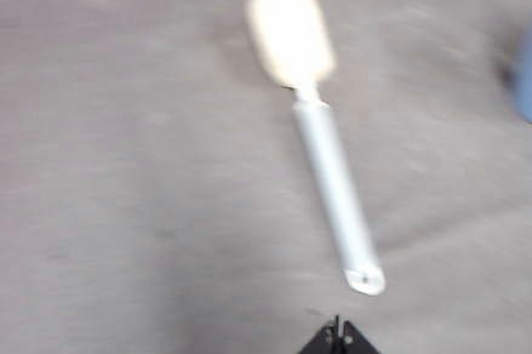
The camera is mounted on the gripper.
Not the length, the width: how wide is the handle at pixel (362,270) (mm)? 25 mm
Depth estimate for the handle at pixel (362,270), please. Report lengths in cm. 38.9 cm
